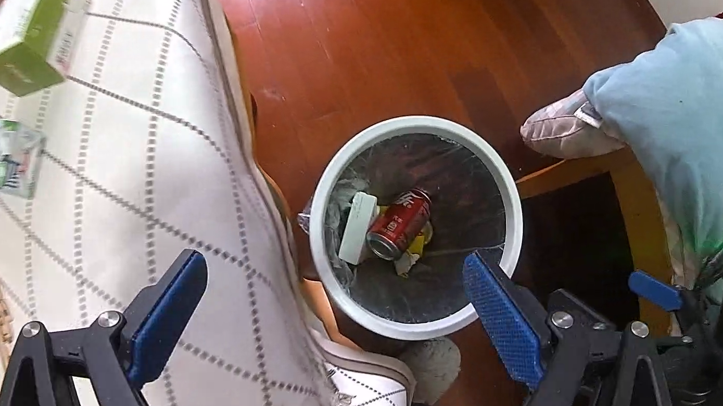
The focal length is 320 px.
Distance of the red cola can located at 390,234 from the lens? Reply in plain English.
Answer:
The z-distance from the camera to the red cola can located at 390,234 is 45.7 cm.
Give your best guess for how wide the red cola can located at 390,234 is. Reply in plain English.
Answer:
The breadth of the red cola can located at 390,234 is about 6.1 cm.
